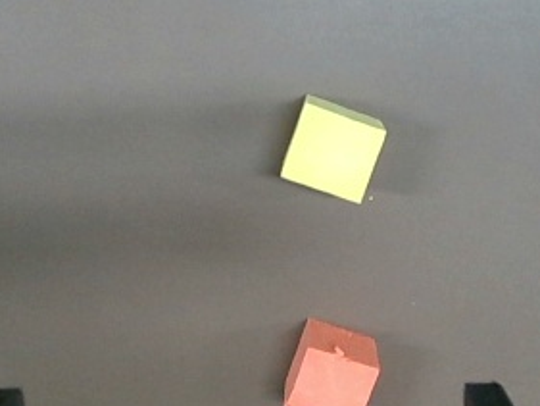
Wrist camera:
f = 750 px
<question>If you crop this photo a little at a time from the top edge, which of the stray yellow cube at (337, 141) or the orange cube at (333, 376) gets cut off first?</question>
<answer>the stray yellow cube</answer>
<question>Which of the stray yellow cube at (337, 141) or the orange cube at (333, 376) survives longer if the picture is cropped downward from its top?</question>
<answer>the orange cube</answer>
